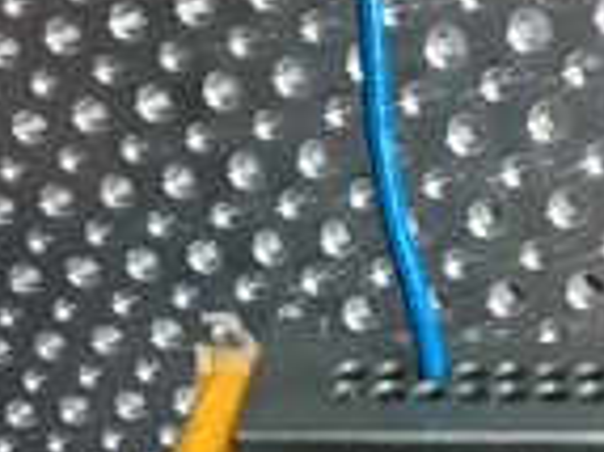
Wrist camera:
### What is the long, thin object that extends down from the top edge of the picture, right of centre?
A blue wire

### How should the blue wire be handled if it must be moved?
Grip it gently and avoid bending it sharply or tugging on it.

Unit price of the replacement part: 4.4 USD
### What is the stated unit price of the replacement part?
4.4 USD

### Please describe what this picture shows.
A blue wire runs down to a dark grey strip with two rows of holes, in front of a dark surface covered in shiny round spots, with a yellow-orange object with a pale, rough tip at the lower left.

### camera to pixel (145, 19) distance pls
I need it in m.
around 0.315 m

### I need to know: is pixel (335, 6) nearer the camera than the grey connector seen at (470, 407) is?
no

